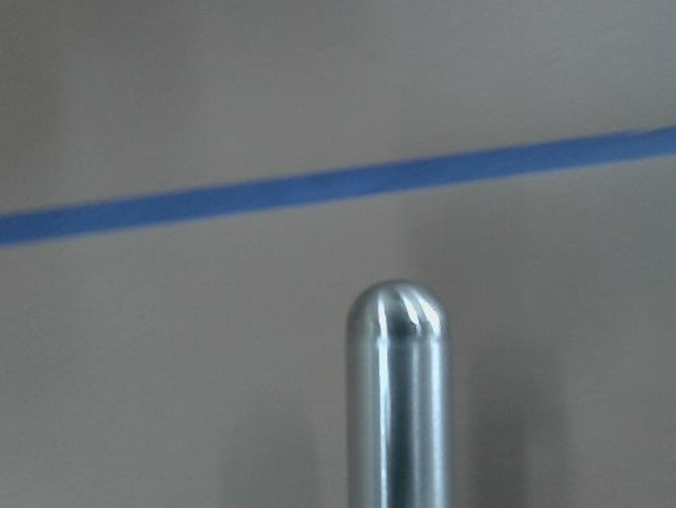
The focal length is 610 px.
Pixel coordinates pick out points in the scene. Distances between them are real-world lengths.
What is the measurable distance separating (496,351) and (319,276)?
63 millimetres

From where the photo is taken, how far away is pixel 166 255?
0.649 feet

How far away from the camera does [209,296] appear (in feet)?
0.649

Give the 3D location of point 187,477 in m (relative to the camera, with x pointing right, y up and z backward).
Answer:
(-0.047, -0.070, -0.195)

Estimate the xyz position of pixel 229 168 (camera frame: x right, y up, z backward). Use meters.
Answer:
(-0.035, 0.028, -0.199)

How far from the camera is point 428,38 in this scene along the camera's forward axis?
20.2cm

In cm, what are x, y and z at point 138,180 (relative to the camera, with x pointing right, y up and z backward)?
(-6.4, 2.4, -19.8)

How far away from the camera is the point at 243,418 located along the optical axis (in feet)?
0.645

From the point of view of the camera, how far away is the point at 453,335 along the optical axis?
199 millimetres

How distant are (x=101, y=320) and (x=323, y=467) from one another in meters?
0.085

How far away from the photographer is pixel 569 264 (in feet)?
0.660

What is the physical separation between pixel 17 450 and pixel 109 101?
0.373ft

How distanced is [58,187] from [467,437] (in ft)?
0.506

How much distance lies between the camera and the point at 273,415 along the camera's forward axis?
19.7cm

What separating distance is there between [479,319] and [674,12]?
0.126 m

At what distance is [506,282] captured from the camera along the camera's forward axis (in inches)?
7.89

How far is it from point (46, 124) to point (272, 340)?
0.100m

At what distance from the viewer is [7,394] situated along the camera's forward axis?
195 millimetres
